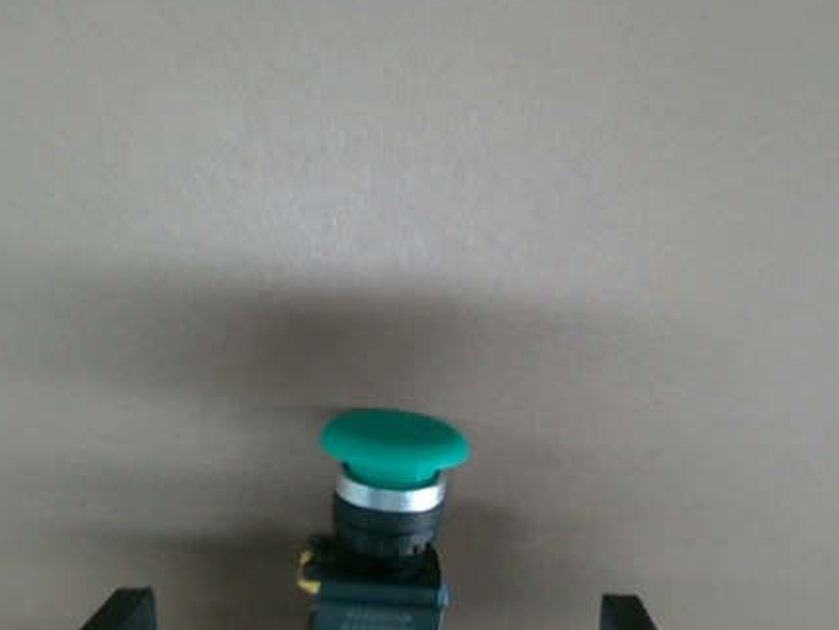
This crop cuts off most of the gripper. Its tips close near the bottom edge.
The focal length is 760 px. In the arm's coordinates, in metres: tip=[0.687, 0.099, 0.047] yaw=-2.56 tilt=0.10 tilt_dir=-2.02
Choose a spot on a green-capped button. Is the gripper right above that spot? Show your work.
Green-capped button: pixel (382, 550)
Going straight down, the gripper lands at: (381, 564)
Offset right in the image ≈ 0.000 m
Offset up in the image ≈ 0.004 m
Image right, in the arm's axes = (cos(yaw), sin(yaw)) = (cos(-2.56), sin(-2.56)) = (-0.836, -0.549)
Image up, in the arm's axes = (-sin(yaw), cos(yaw)) = (0.549, -0.836)
Move = offset right * image right + offset up * image up = 0.000 * (-0.836, -0.549) + 0.004 * (0.549, -0.836) = (0.002, -0.003) m
New position = tip + move = (0.687, 0.099) + (0.002, -0.003) = (0.689, 0.096) m
Distance to move = sqrt(0.002^2 + (-0.003)^2) = 0.004 m
Lined up (within 0.02 m)? 0.004 < 0.02, so yes
